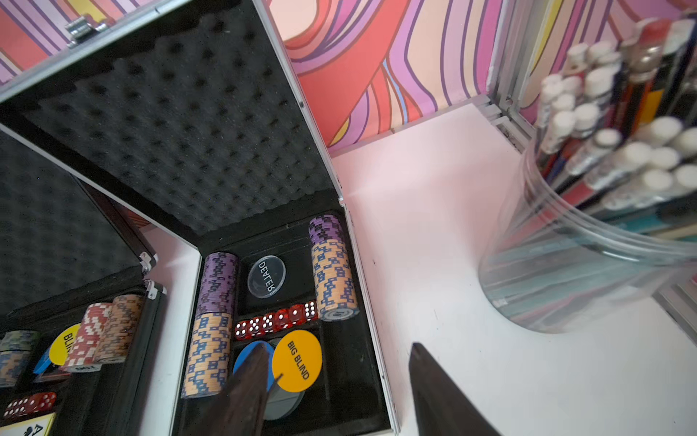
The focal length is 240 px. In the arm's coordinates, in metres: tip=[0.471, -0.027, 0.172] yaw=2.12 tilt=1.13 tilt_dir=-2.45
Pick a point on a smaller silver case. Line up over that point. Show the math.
Smaller silver case: pixel (180, 124)
Where the gripper would land: (387, 389)
Error right in the image: about -0.147 m
Error up in the image: about 0.179 m
Image right, in the arm's axes = (cos(yaw), sin(yaw)) = (cos(2.12), sin(2.12)) = (-0.522, 0.853)
Image up, in the arm's axes = (-sin(yaw), cos(yaw)) = (-0.853, -0.522)
Move = error right * image right + error up * image up = -0.147 * (-0.522, 0.853) + 0.179 * (-0.853, -0.522) = (-0.076, -0.219) m
New position = tip + move = (0.471, -0.027) + (-0.076, -0.219) = (0.395, -0.246) m
Distance to move = sqrt((-0.076)^2 + (-0.219)^2) = 0.232 m
Already lined up (within 0.02 m)? 0.232 >= 0.02, so no
